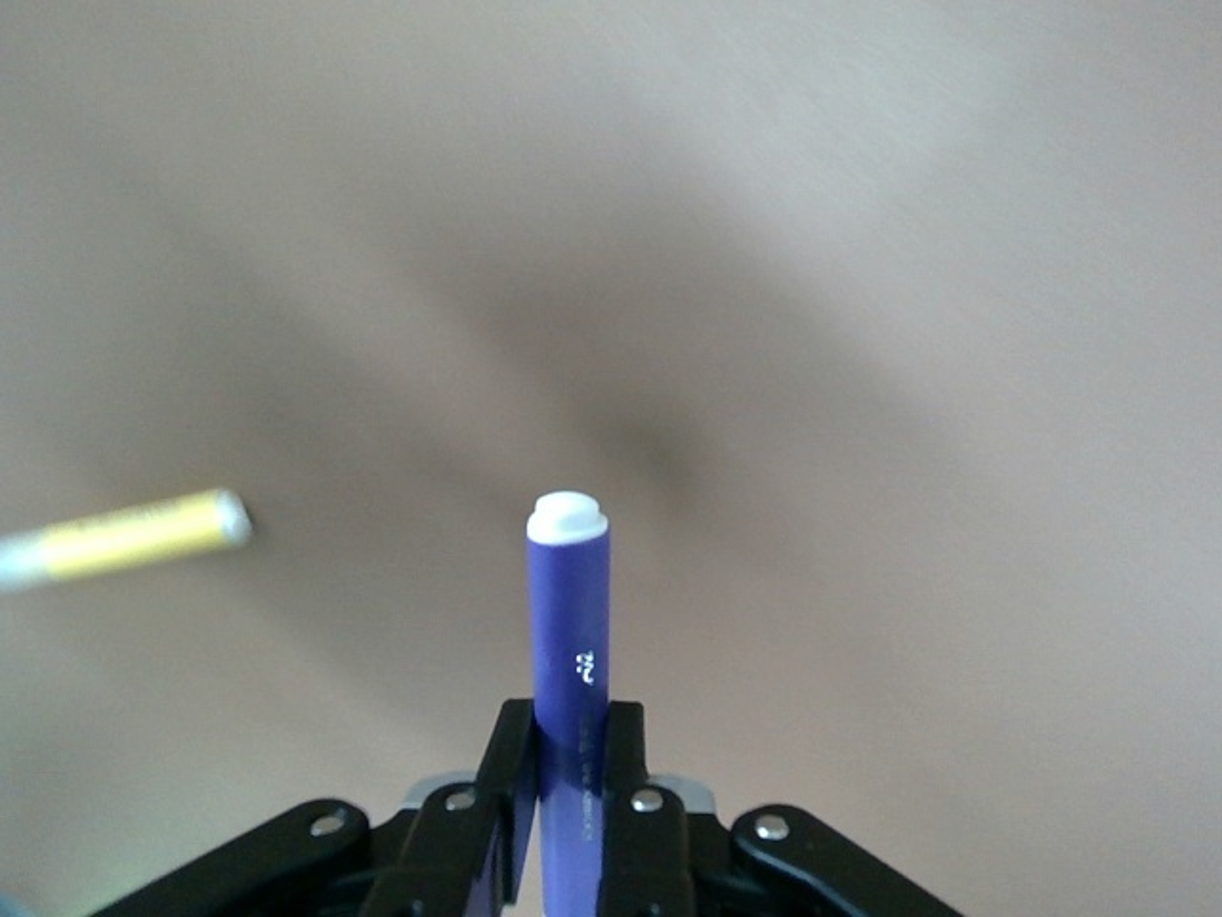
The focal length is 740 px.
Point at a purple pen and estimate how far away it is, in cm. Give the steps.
Position in the image: (566, 526)
Endpoints: (535, 703), (608, 703)
Apparent size = 608 - 535 = 73 px
Physical size ≈ 1.4 cm
Depth = focal length · physical size / apparent size = 740 · 1.4 / 73 = 14.2 cm
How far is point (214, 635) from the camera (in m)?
0.345
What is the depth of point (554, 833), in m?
0.156
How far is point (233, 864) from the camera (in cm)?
10.1
